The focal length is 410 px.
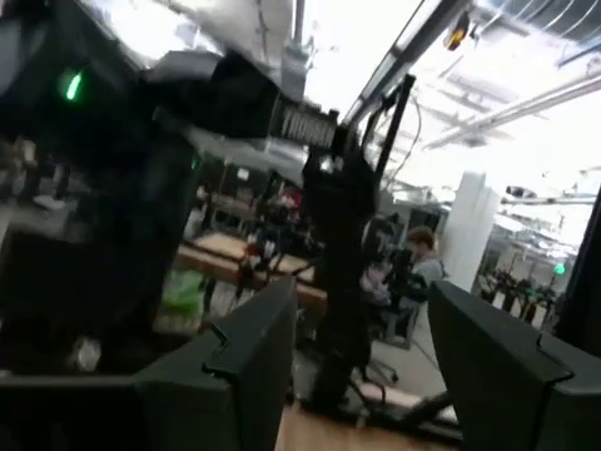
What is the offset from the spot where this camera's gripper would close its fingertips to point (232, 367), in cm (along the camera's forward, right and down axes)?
(-4.6, -3.0, 0.1)

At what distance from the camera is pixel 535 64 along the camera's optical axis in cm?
311.5

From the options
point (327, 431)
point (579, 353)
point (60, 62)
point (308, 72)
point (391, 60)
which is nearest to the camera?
point (579, 353)

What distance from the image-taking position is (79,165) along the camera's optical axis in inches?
8.96

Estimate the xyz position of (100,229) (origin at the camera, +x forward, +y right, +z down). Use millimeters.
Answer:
(225, -106, 2)

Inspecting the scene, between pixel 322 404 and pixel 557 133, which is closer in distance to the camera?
pixel 322 404

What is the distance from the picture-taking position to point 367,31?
353.8 centimetres

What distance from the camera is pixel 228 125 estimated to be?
0.278m

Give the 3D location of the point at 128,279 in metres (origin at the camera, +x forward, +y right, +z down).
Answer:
(0.219, -0.089, 0.028)

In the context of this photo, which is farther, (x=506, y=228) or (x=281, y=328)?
(x=506, y=228)

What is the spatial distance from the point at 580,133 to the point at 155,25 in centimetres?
462.8

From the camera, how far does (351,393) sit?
682 millimetres

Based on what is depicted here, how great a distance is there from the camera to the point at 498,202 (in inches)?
185.16

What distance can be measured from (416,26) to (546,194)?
3487 millimetres

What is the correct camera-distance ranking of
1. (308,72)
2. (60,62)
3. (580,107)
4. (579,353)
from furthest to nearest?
1. (308,72)
2. (580,107)
3. (60,62)
4. (579,353)

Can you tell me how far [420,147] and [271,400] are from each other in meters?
5.234

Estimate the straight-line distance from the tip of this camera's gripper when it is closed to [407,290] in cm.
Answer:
167.3

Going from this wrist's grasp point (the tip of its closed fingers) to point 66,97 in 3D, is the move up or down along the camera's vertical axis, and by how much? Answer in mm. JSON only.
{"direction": "up", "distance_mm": 80}

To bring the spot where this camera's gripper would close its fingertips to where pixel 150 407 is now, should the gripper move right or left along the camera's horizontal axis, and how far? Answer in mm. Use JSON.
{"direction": "left", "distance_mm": 33}

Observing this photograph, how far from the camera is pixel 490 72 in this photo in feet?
11.280

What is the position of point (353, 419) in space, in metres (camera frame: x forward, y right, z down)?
(0.641, 0.086, 0.311)

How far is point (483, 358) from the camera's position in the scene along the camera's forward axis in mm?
73

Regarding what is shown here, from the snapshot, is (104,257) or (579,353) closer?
(579,353)

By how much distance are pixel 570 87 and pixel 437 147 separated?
187.0 cm

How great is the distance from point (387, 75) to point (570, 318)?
8.503ft

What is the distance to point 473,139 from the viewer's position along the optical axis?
15.139 feet

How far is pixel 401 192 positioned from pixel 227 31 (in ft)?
9.097
